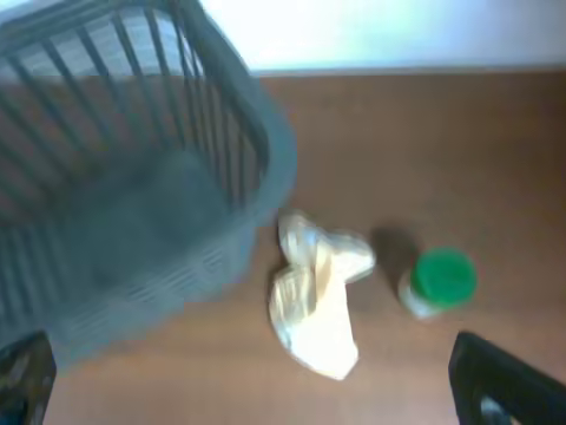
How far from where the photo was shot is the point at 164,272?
0.256 meters

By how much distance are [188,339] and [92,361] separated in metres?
0.125

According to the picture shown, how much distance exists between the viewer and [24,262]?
0.496 meters

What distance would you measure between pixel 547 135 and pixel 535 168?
7.0 centimetres

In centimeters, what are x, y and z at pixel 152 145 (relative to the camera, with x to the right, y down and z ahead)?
(-20.0, -10.2, 57.4)

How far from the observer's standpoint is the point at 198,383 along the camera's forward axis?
46.9 cm

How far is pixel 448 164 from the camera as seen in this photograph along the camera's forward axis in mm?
607

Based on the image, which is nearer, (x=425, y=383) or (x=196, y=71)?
(x=196, y=71)

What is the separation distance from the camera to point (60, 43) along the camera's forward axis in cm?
38.5

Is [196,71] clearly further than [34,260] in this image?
No

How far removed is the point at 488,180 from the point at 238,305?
416 mm

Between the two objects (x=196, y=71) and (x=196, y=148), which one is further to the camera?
(x=196, y=148)

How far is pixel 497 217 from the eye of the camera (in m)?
0.571

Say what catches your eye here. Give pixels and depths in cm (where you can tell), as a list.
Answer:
- container (163, 248)
- green lid (436, 281): 44.3 cm

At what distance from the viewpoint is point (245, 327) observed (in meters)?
0.498

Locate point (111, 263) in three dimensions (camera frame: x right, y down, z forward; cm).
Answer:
(-23.2, 6.9, 50.0)

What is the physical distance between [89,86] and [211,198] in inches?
8.40

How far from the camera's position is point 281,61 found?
0.656m
